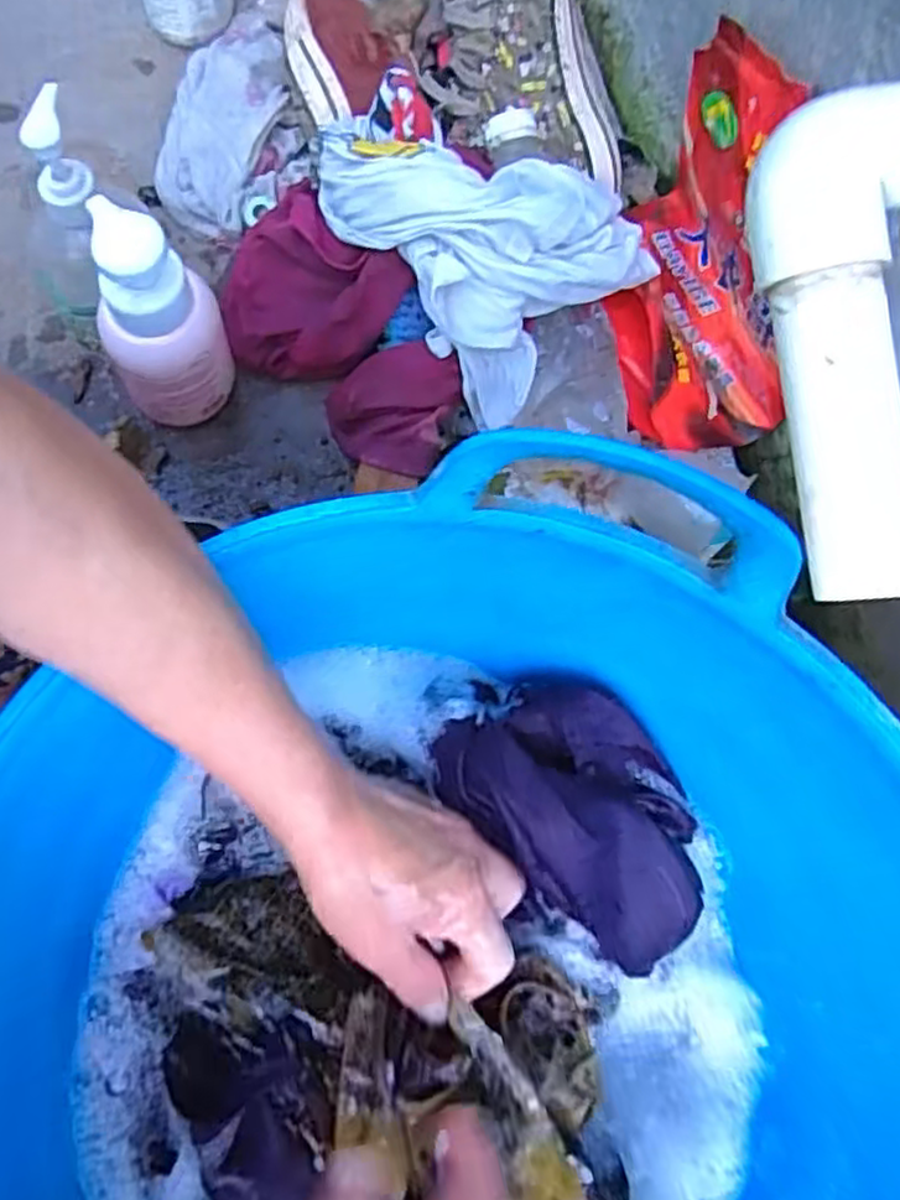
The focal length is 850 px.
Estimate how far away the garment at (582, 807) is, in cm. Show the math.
Edge pixels: (466, 717), (676, 949)
True span ≈ 14.5 cm
Span in pixels = √((676 - 466)² + (949 - 717)²) = 313 px
Depth = focal length · true span / span in pixels = 850 · 14.5 / 313 = 39.4 cm
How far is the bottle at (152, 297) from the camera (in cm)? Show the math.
Edge pixels: (105, 196), (171, 428)
True span ≈ 13.4 cm
Span in pixels = √((171 - 105)² + (428 - 196)²) = 241 px
Depth = focal length · true span / span in pixels = 850 · 13.4 / 241 = 47.3 cm
